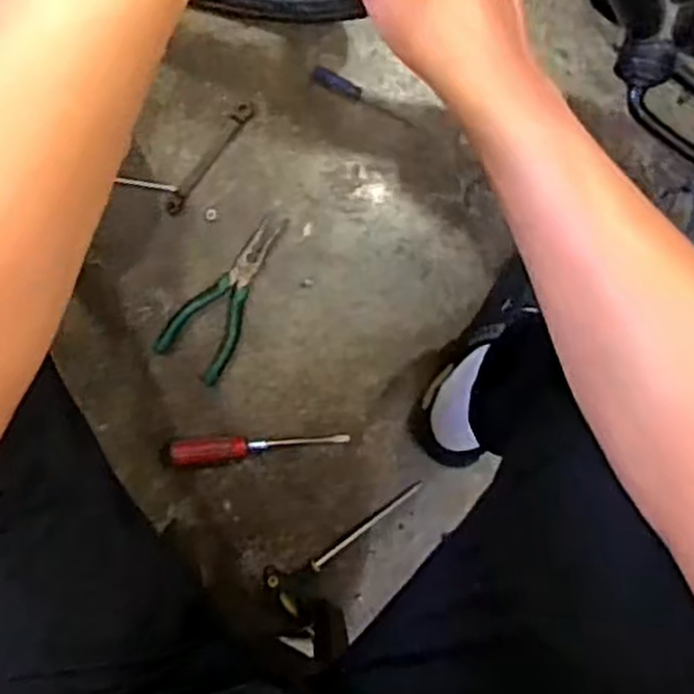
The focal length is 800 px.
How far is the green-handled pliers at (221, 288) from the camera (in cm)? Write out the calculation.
Edges: (153, 351), (289, 220)
True span across the line of sight: about 20.5 cm
Span in pixels = sqrt((289 - 153)^2 + (351 - 220)^2) = 189 px
Depth = focal length * true span / span in pixels = 800 * 20.5 / 189 = 86.8 cm
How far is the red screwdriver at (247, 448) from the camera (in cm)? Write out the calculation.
Edges: (164, 454), (349, 441)
True span across the line of sight: about 20.5 cm
Span in pixels = sqrt((349 - 164)^2 + (454 - 441)^2) = 185 px
Depth = focal length * true span / span in pixels = 800 * 20.5 / 185 = 88.6 cm
